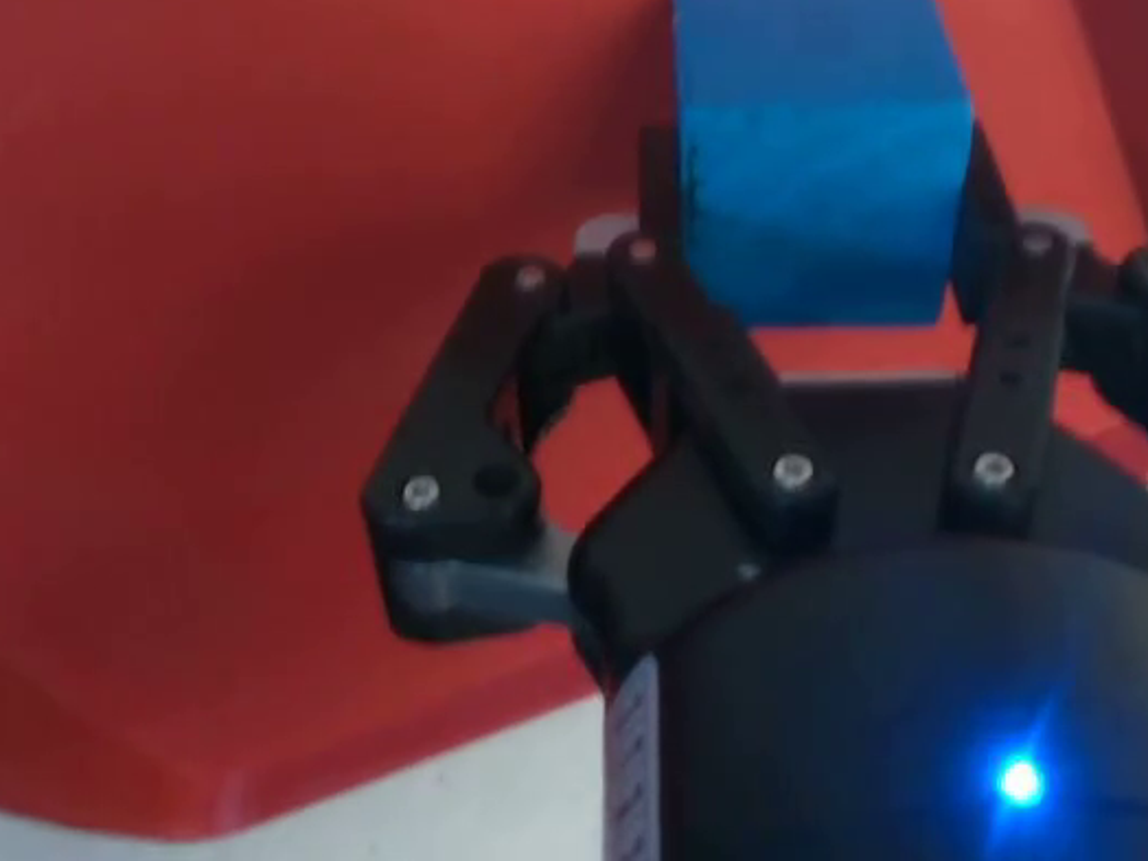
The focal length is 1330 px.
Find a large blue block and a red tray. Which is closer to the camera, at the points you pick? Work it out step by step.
Large blue block: at (813, 141), depth: about 20.6 cm
Red tray: at (314, 202), depth: about 28.5 cm
Depths: 20.6 < 28.5
Answer: large blue block
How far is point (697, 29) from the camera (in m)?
0.236
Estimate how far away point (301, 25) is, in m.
0.258
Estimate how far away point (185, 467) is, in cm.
33.5
